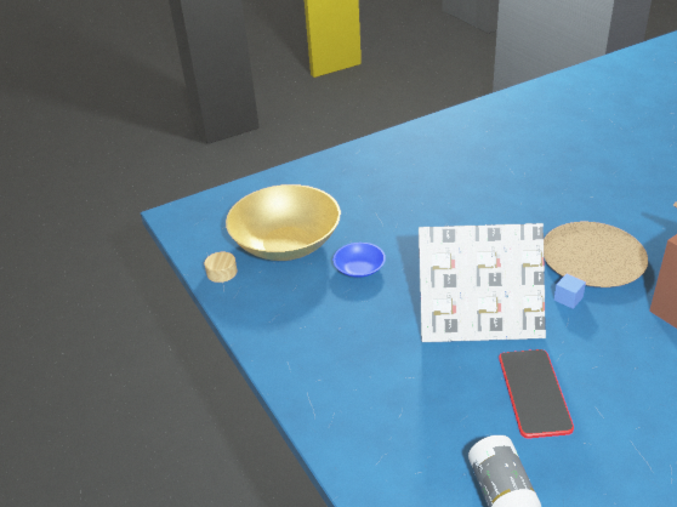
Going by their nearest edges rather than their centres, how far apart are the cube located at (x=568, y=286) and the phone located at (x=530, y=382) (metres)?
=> 0.107 m
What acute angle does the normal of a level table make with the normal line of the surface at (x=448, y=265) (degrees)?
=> 56°
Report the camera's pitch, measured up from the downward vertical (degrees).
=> 51°
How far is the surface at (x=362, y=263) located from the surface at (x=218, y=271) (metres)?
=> 0.229 m
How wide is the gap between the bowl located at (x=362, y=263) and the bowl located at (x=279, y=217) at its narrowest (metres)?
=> 0.024 m
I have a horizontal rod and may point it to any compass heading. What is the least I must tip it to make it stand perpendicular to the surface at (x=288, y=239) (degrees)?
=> 90°
